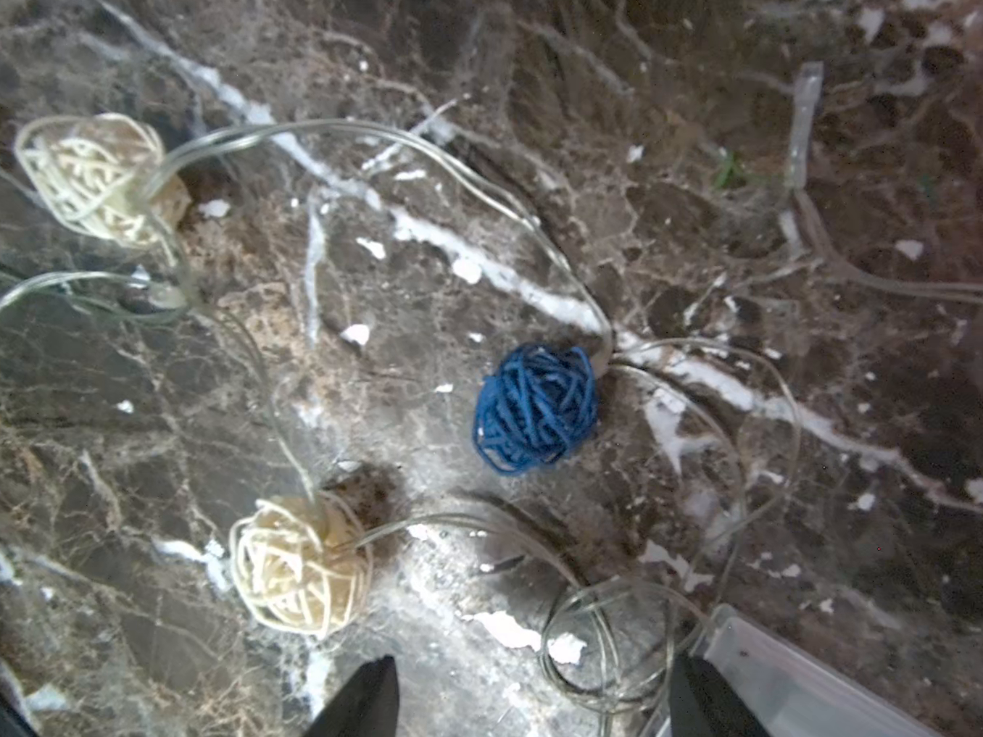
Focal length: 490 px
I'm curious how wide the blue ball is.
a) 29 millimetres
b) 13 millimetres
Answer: a) 29 millimetres
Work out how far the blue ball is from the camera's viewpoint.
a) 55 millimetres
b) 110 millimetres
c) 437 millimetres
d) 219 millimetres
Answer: b) 110 millimetres
